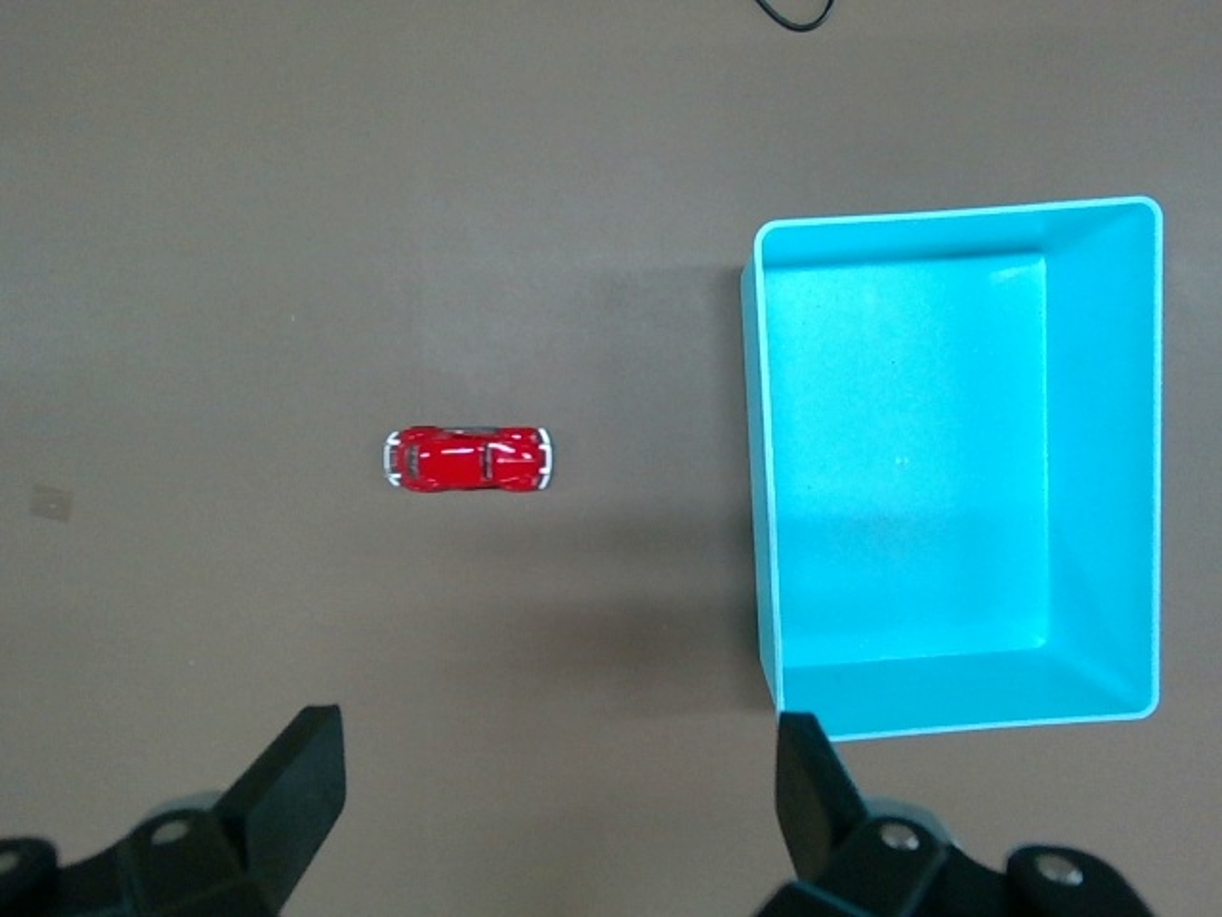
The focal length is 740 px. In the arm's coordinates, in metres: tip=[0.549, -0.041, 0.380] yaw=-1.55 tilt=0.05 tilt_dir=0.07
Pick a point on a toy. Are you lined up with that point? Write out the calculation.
Toy: pixel (470, 459)
Spot straight below the gripper: (597, 508)
Gap right in the picture ≈ -0.088 m
Gap up in the picture ≈ 0.039 m
Picture right, in the arm's axes = (cos(yaw), sin(yaw)) = (cos(-1.55), sin(-1.55)) = (0.021, -1.000)
Picture up, in the arm's axes = (-sin(yaw), cos(yaw)) = (1.000, 0.021)
Move = gap right * picture right + gap up * picture up = -0.088 * (0.021, -1.000) + 0.039 * (1.000, 0.021) = (0.037, 0.089) m
New position = tip + move = (0.549, -0.041) + (0.037, 0.089) = (0.586, 0.048) m
Length of the move = sqrt(0.037^2 + 0.089^2) = 0.096 m
Lined up (within 0.02 m)? 0.096 >= 0.02, so no
